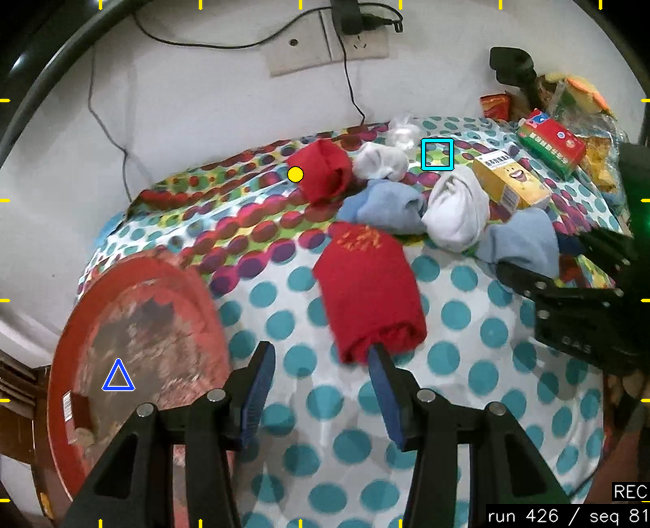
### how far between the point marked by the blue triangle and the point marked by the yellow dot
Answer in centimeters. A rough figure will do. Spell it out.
twenty-nine centimetres

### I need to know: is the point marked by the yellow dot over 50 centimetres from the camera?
nope

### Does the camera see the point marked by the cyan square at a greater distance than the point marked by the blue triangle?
yep

